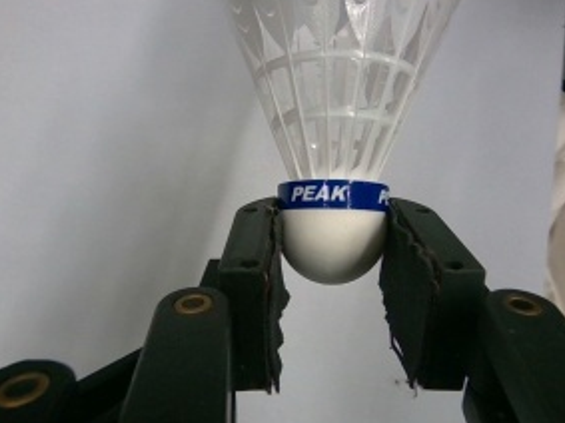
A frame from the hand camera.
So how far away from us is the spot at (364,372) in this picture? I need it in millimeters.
Roughly 233 millimetres.
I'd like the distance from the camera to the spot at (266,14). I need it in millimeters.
Roughly 86 millimetres.
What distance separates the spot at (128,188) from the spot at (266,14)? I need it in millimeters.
Roughly 180 millimetres.
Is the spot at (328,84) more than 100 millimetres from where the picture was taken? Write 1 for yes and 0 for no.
0
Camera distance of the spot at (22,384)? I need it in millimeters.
Roughly 58 millimetres.
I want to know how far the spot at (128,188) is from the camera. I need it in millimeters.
Roughly 244 millimetres.
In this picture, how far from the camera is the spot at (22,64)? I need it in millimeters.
Roughly 256 millimetres.
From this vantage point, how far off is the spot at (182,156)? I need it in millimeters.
Roughly 253 millimetres.
